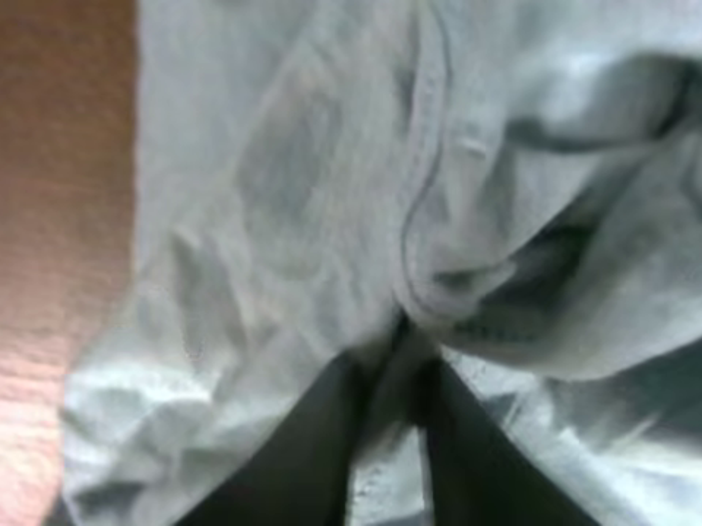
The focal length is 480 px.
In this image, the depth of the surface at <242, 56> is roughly 13.6 cm.
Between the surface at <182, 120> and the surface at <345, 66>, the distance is 5.4 cm.
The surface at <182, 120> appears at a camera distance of 14.6 cm.
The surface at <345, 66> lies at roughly 12.6 cm from the camera.
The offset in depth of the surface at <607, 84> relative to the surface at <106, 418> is -2.9 cm.
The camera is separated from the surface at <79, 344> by 17.5 cm.
